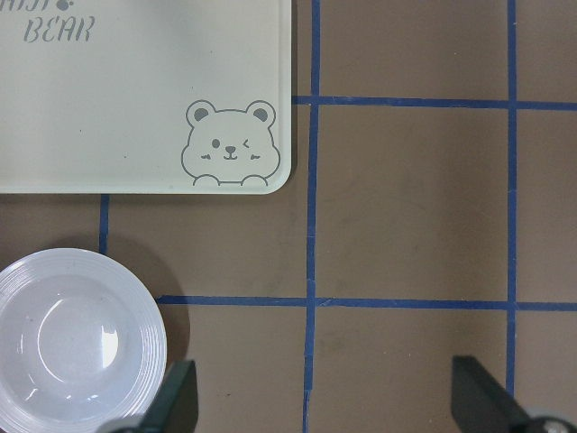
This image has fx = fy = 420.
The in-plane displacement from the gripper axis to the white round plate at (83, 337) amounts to 254 mm left and 119 mm down.
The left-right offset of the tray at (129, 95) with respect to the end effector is 204 mm left.
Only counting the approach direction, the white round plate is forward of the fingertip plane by 315 mm.
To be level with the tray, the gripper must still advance 358 mm.
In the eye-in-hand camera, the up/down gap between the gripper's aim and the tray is 163 mm up.
